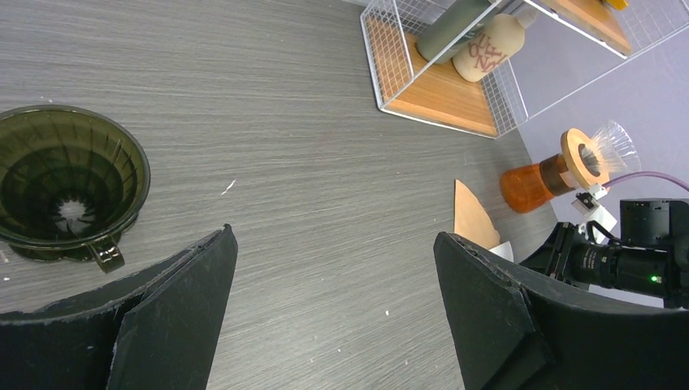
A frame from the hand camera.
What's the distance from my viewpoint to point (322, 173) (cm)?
45.6
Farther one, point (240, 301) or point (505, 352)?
point (240, 301)
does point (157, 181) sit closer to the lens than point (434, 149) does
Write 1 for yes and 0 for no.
1
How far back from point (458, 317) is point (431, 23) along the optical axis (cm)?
56.8
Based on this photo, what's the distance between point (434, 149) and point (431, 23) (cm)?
27.6
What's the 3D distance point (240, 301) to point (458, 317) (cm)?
27.5
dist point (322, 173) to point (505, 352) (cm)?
38.1
